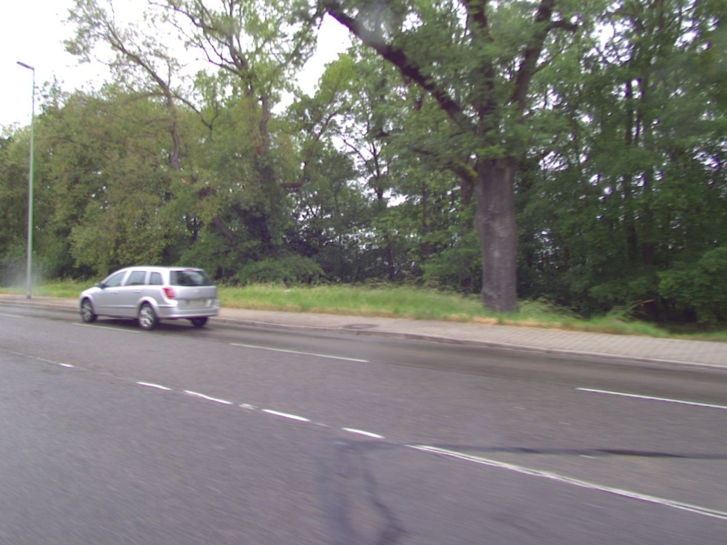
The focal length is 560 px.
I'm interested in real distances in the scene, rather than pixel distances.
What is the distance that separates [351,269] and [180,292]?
41.4 m

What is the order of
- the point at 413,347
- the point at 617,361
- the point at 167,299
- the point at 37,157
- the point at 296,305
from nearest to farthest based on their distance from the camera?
the point at 617,361 < the point at 413,347 < the point at 167,299 < the point at 296,305 < the point at 37,157

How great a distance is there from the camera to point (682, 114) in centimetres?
2453

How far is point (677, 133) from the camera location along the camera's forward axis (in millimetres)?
27339

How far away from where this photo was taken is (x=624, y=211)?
2553cm

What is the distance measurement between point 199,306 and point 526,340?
6.66m

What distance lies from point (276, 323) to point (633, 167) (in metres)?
18.1

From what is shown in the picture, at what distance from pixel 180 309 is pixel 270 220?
61.8 ft

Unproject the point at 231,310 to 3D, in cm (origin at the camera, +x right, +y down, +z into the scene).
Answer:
(-304, 86, 1266)

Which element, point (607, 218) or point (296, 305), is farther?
point (607, 218)

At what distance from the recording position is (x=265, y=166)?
1133 inches

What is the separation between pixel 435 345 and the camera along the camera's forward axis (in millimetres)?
11191

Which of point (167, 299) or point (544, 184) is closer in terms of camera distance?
point (167, 299)

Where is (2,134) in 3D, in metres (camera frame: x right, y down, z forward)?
(-37.92, -14.08, 54.35)

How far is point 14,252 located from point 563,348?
41692mm

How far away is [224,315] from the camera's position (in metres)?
12.4

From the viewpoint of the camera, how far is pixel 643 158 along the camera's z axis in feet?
83.4

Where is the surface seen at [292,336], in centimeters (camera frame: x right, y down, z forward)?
(-161, 140, 1251)

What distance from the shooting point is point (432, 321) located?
14201 mm

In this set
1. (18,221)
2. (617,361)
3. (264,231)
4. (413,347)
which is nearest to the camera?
(617,361)

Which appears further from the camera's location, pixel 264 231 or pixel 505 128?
pixel 264 231

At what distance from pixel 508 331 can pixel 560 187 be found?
19.1 m

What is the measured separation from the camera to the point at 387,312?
15080 millimetres
